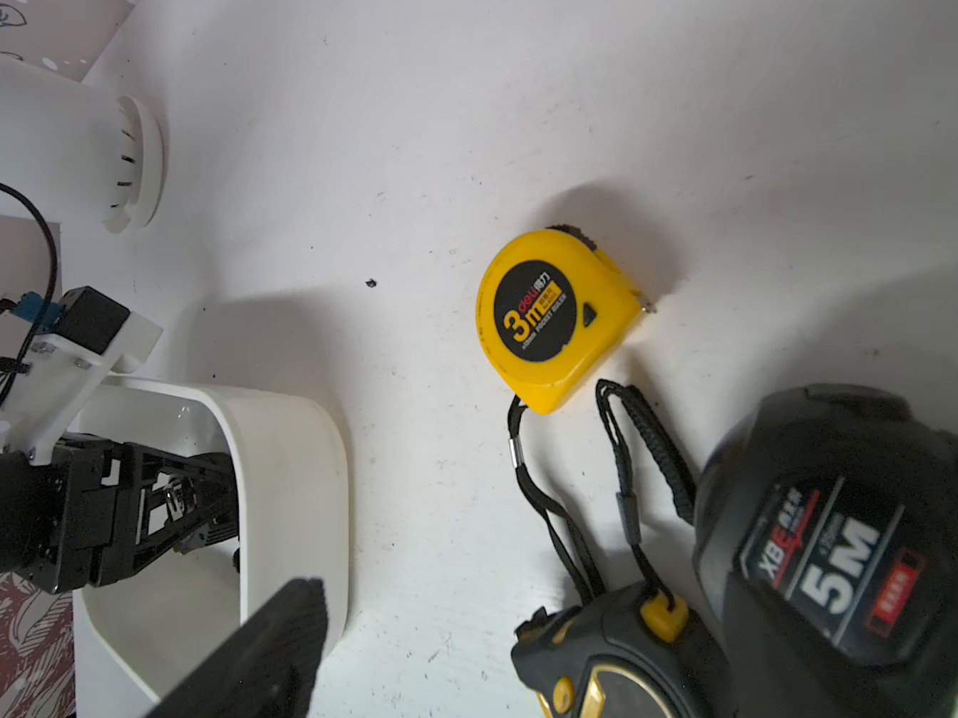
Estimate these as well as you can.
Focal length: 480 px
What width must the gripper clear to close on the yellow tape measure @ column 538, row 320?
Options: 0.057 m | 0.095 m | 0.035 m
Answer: 0.057 m
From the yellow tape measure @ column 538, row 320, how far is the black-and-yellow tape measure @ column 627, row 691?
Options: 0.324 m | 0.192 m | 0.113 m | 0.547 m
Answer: 0.113 m
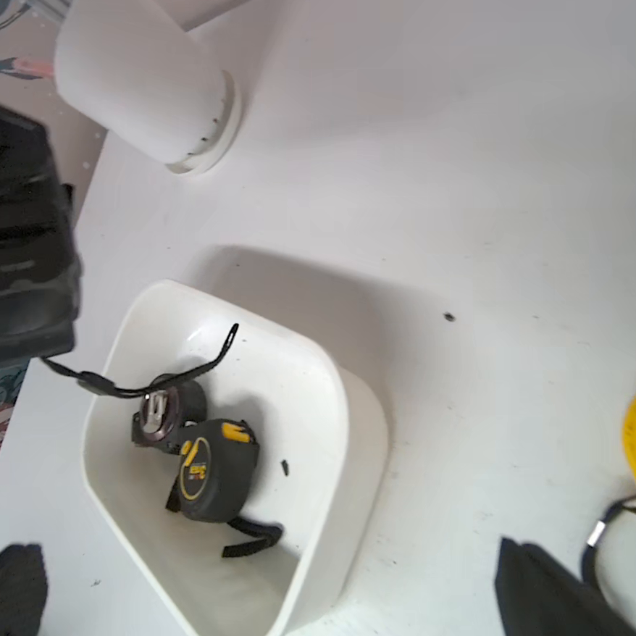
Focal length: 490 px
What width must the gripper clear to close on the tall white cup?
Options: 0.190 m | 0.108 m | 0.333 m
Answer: 0.108 m
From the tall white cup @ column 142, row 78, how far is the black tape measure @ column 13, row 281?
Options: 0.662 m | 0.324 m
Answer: 0.324 m
